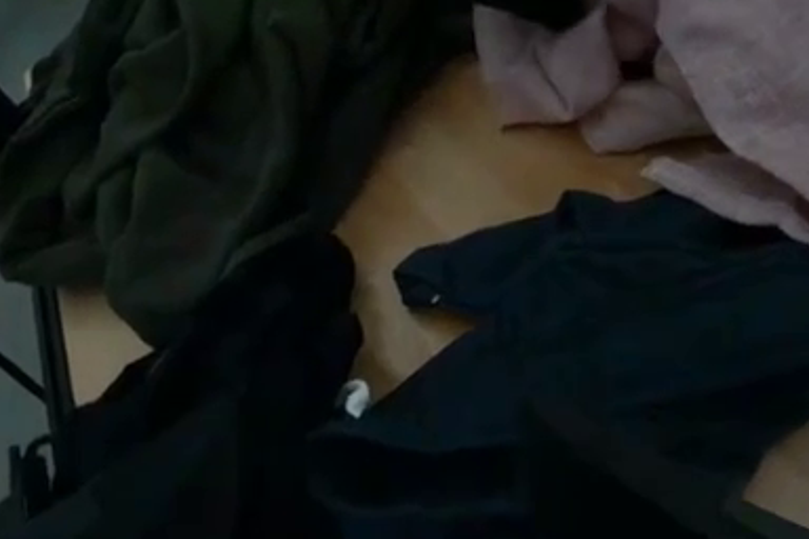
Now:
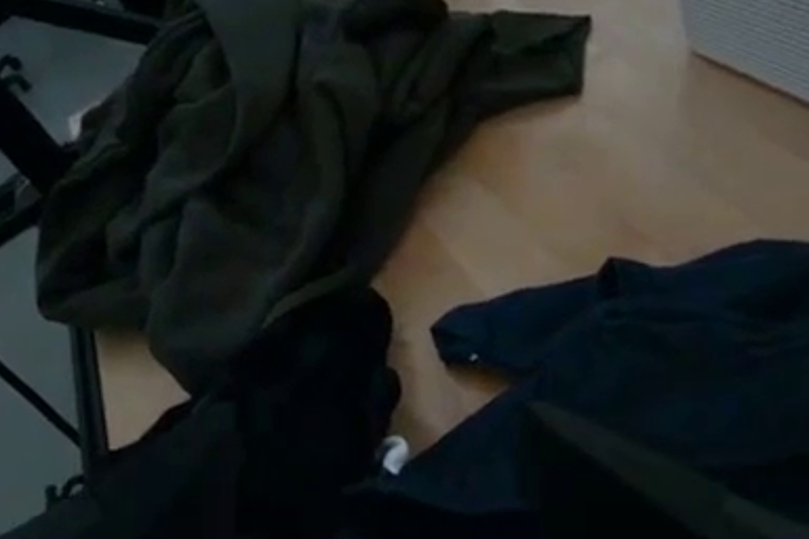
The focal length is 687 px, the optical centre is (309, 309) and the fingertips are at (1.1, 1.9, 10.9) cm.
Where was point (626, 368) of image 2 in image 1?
[580, 301]
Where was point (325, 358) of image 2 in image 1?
[287, 306]
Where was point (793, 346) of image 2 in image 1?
[744, 272]
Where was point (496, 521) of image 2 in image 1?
[457, 459]
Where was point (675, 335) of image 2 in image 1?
[628, 267]
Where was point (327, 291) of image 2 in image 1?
[286, 238]
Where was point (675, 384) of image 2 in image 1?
[629, 315]
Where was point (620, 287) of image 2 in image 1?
[577, 222]
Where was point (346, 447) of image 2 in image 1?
[308, 393]
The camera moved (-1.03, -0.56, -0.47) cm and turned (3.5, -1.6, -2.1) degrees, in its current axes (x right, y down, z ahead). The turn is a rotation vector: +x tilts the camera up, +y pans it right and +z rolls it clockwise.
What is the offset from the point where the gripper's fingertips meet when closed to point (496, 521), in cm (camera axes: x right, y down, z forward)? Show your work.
Match in image 1: (457, 459)
Lens distortion: small
With the camera's turn undone = (457, 459) rotated by (-3.5, 1.6, 2.1) degrees = (473, 511)
Disparity in x = 473 − 496 = -23 px
Pixels from centre = 473 − 309 = 164 px
Depth = (focal length × move right − pixels from centre × move ahead) / disparity = (687 × (-1.03) − 164 × (-0.47)) / (-23) = (-707.61 − (-77.08)) / (-23) = -630.53 / (-23) = 27.4 cm
Right of the camera = (x − centre x) × depth / focal length = (496 − 309) × 27.4 / 687 = 7.5 cm
Down from the camera = (y − centre y) × depth / focal length = (521 − 309) × 27.4 / 687 = 8.5 cm
Offset = (right, down, depth) − fingertips = (7.5, 8.5, 27.4) − (1.1, 1.9, 10.9) = (6.4, 6.6, 16.5) cm
Would closing now pinch that exact spot? no
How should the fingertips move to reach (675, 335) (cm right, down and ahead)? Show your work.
Match in image 1: (628, 267)
Lens distortion: small
With the camera's turn undone = (628, 267) rotated by (-3.5, 1.6, 2.1) degrees = (652, 321)
Disparity in x = 652 − 675 = -23 px
Pixels from centre = 652 − 309 = 343 px
Depth = (focal length × move right − pixels from centre × move ahead) / disparity = (687 × (-1.03) − 343 × (-0.47)) / (-23) = (-707.61 − (-161.21)) / (-23) = -546.4 / (-23) = 23.8 cm
Right of the camera = (x − centre x) × depth / focal length = (675 − 309) × 23.8 / 687 = 12.7 cm
Down from the camera = (y − centre y) × depth / focal length = (335 − 309) × 23.8 / 687 = 0.9 cm
Offset = (right, down, depth) − fingertips = (12.7, 0.9, 23.8) − (1.1, 1.9, 10.9) = (11.6, -1.0, 12.9) cm
Would closing now pinch that exact spot? no
